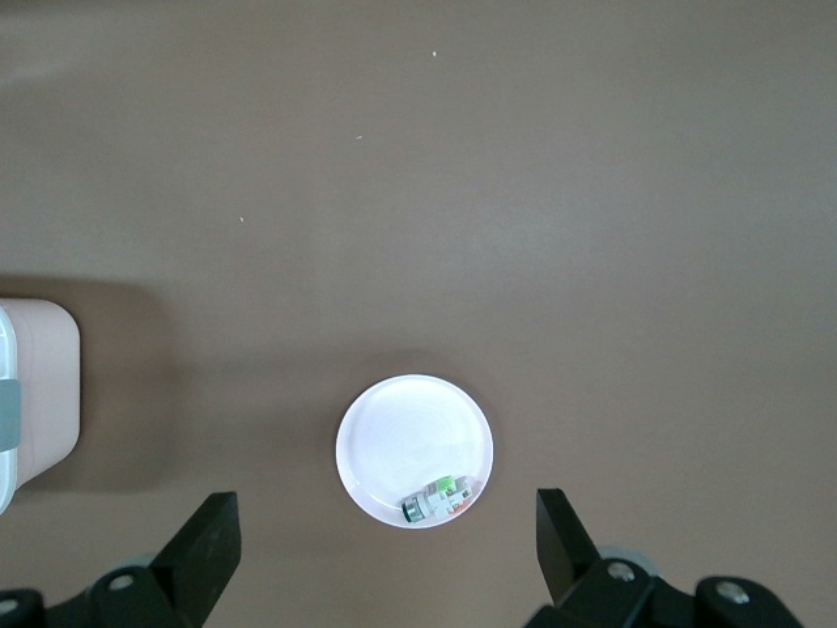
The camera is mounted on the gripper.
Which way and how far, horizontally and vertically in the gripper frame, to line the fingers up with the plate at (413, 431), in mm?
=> 6 to the right and 128 down
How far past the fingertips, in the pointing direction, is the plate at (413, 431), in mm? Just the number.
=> 429
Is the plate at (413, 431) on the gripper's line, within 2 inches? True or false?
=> False
